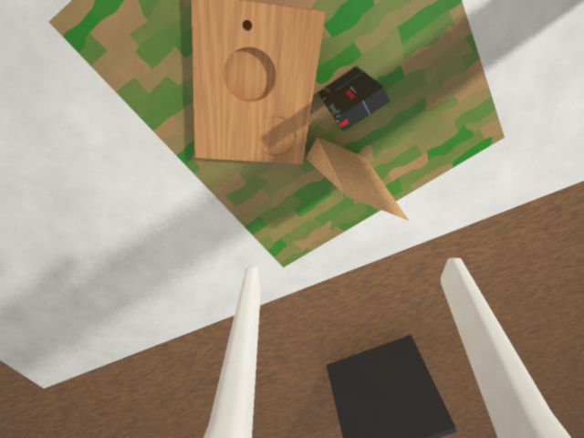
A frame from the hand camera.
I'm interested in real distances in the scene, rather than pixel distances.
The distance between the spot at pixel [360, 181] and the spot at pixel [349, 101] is 0.077 metres.
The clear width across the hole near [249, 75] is 0.051 metres.
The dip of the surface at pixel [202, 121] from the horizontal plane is 0°.
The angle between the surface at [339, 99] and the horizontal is 90°.
